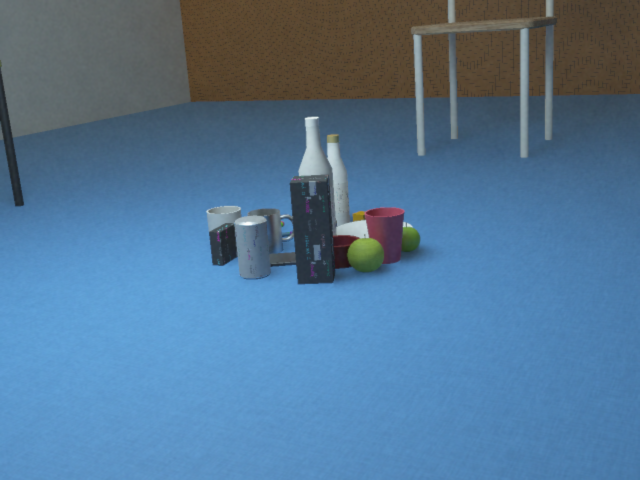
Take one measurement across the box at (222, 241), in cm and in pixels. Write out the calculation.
Real size ≈ 8.6 cm
Edge pixels: (221, 225), (225, 264)
Apparent size = √((225 − 221)² + (264 − 225)²) = 39 px
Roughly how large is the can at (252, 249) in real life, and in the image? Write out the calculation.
Real size ≈ 13.2 cm
Edge pixels: (249, 216), (255, 279)
Apparent size = √((255 − 249)² + (279 − 216)²) = 63 px
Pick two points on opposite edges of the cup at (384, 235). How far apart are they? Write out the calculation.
Real size ≈ 6.9 cm
Edge pixels: (368, 235), (401, 235)
Apparent size = 401 − 368 = 33 px
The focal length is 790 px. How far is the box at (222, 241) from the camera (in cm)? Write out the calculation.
Distance = focal length × real size / apparent size = 790 × 8.6 / 39 = 174.2 cm
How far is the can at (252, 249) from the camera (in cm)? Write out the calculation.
Distance = focal length × real size / apparent size = 790 × 13.2 / 63 = 165.5 cm
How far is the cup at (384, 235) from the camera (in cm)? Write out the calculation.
Distance = focal length × real size / apparent size = 790 × 6.9 / 33 = 165.2 cm
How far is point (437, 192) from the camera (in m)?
2.312
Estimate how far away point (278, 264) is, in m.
1.718
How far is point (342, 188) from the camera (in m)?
1.968
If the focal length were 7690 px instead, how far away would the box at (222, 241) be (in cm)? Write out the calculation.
Distance = focal length × real size / apparent size = 7690 × 8.6 / 39 = 1695.7 cm
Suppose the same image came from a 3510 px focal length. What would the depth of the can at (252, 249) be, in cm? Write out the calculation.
Distance = focal length × real size / apparent size = 3510 × 13.2 / 63 = 735.4 cm
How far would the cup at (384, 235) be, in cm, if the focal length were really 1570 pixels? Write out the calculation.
Distance = focal length × real size / apparent size = 1570 × 6.9 / 33 = 328.3 cm
